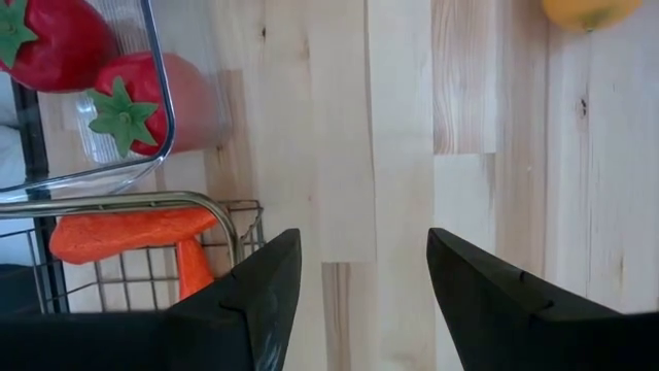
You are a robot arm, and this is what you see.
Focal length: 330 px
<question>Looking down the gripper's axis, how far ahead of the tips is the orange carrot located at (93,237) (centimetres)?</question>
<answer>Approx. 12.0 centimeters</answer>
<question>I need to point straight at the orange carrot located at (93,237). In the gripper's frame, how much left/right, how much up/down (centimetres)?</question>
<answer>Left by 19.0 centimeters, down by 6.3 centimeters</answer>
